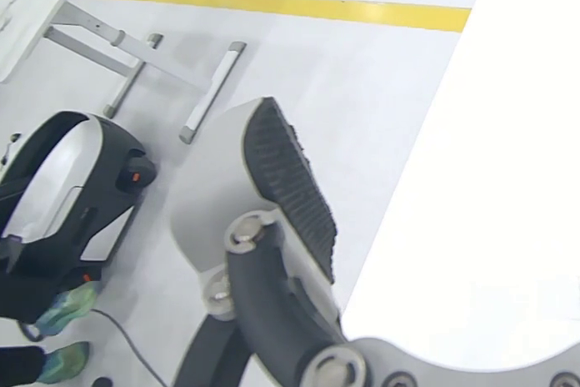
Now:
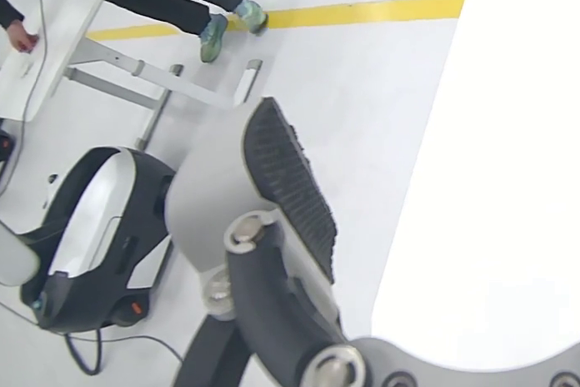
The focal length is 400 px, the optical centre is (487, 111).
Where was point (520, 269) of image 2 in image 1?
[476, 316]
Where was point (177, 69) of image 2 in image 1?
[156, 39]
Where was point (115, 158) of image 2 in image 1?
[83, 126]
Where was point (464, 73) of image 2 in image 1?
[447, 117]
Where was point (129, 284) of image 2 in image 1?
[83, 256]
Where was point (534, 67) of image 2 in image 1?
[513, 123]
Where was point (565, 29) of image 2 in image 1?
[546, 91]
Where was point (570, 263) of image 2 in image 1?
[522, 316]
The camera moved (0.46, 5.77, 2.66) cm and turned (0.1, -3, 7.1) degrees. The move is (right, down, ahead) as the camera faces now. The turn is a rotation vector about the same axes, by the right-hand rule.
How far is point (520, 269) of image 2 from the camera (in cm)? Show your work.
Match in image 1: (476, 316)
Lens distortion: small
With the camera's turn undone = (476, 316) rotated by (-0.1, 3, -7.1) degrees = (522, 316)
Disparity in y = 316 − 269 = 47 px
Pixels from centre = 316 − 111 = 205 px
Depth = (focal length × move down − pixels from centre × move ahead) / disparity = (400 × 5.77 − 205 × 2.66) / 47 = (2308 − 545.3) / 47 = 1762.7 / 47 = 37.5 cm
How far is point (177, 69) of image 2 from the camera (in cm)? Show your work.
Match in image 1: (156, 39)
Lens distortion: too large to triangulate
Estimated depth ≈ 203.4 cm
